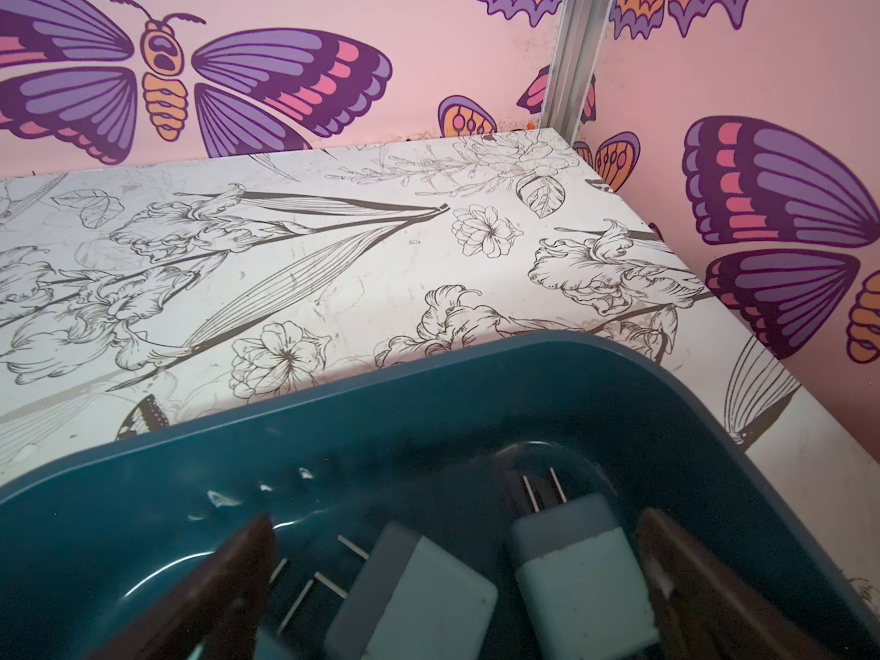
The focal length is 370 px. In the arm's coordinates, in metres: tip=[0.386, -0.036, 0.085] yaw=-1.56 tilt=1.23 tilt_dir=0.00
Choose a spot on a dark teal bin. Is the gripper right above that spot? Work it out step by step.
Dark teal bin: pixel (401, 443)
Going straight down, the gripper lands at: (455, 581)
Offset right in the picture ≈ -0.025 m
Offset up in the picture ≈ 0.046 m
Picture right, in the arm's axes = (cos(yaw), sin(yaw)) = (cos(-1.56), sin(-1.56)) = (0.011, -1.000)
Picture up, in the arm's axes = (-sin(yaw), cos(yaw)) = (1.000, 0.011)
Move = offset right × picture right + offset up × picture up = -0.025 × (0.011, -1.000) + 0.046 × (1.000, 0.011) = (0.046, 0.026) m
Goal = tip + move = (0.386, -0.036) + (0.046, 0.026) = (0.432, -0.010) m
Length of the move = √(0.046² + 0.026²) = 0.053 m
Lined up (within 0.02 m)? 0.053 ≥ 0.02, so no
